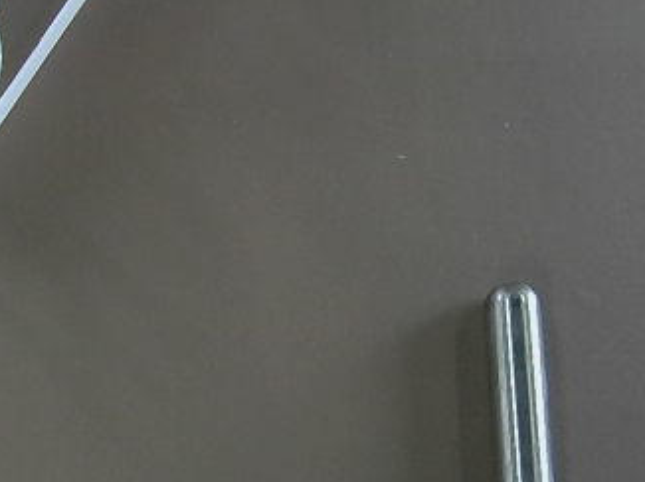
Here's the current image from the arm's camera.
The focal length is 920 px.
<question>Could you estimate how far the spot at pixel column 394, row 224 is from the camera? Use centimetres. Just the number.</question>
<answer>42.1</answer>
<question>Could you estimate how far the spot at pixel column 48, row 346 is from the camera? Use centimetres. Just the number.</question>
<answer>39.7</answer>
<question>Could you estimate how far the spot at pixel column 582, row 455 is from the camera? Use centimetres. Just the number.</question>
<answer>41.6</answer>
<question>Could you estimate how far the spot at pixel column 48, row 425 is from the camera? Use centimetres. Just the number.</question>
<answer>39.2</answer>
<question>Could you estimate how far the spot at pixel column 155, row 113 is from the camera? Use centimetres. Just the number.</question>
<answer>41.6</answer>
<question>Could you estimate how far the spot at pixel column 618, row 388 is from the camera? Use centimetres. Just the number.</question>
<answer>42.2</answer>
